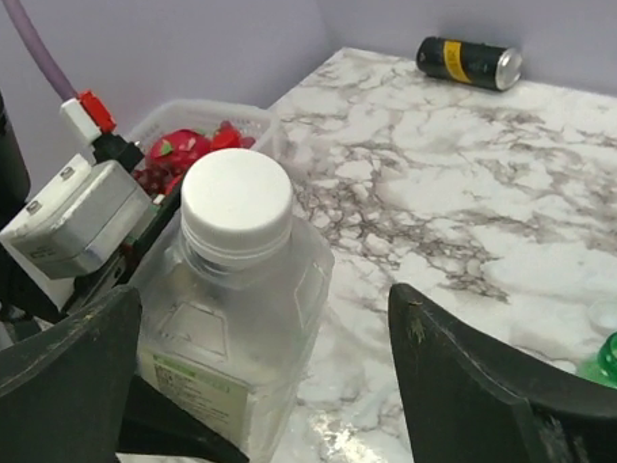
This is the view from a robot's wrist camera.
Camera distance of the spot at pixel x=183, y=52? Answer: 834 mm
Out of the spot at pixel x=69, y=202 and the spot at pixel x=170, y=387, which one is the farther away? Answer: The spot at pixel x=170, y=387
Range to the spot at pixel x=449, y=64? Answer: 770 mm
